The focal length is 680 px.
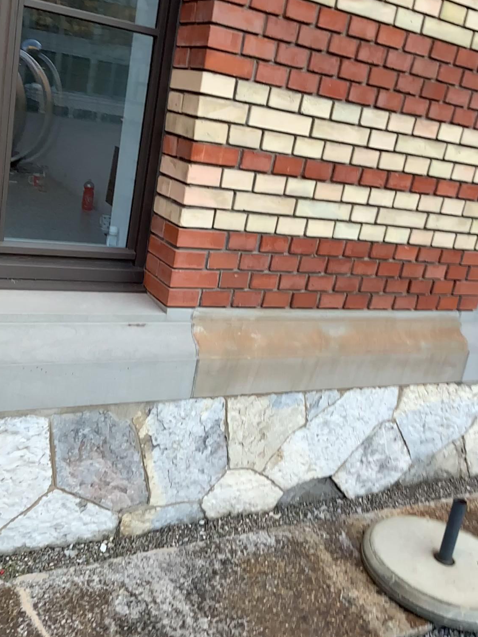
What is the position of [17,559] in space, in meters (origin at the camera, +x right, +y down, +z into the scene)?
(-0.72, 0.78, 2.24)

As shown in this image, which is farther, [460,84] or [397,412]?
[397,412]

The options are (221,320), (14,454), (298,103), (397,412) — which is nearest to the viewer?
(14,454)

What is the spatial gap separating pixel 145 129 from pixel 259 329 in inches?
32.8

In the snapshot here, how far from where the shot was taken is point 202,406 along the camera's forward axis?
2.42m

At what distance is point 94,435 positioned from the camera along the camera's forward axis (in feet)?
7.41

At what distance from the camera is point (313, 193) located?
2.44m

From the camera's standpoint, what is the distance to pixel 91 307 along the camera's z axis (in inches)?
90.2

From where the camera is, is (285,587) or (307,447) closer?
(285,587)

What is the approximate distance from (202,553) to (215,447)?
1.20ft

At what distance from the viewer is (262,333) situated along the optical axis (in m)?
2.51

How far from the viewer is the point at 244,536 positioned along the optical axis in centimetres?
259

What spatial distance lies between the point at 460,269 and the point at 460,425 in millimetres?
752

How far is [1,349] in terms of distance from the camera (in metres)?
2.02

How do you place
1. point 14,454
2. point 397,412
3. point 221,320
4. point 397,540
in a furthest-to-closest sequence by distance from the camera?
point 397,412
point 397,540
point 221,320
point 14,454

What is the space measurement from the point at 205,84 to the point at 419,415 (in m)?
1.74

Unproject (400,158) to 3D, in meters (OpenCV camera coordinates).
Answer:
(0.62, -0.62, 2.58)

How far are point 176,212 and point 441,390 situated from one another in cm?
151

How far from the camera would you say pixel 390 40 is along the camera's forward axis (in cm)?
236

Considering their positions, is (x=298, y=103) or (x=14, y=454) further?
(x=298, y=103)

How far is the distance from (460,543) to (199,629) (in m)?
1.10

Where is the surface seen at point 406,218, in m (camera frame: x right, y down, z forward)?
(0.67, -0.40, 2.70)

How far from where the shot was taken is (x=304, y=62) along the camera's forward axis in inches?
88.2
